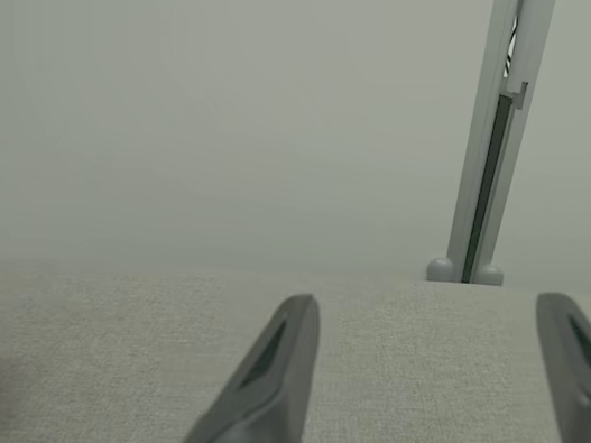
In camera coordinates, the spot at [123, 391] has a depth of 317 millimetres.
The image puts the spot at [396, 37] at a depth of 671 millimetres.
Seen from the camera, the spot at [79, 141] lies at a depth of 752 millimetres.
